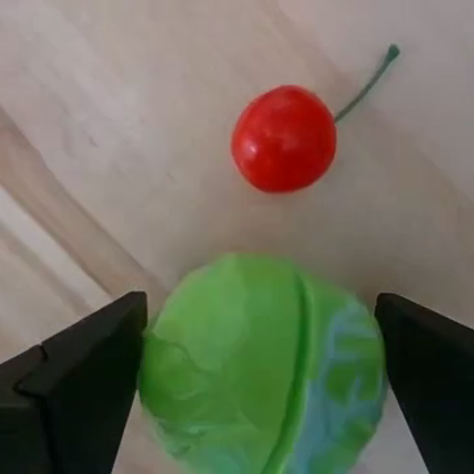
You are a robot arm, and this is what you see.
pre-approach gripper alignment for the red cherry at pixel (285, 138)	right by 0.2 centimeters, then up by 4.4 centimeters
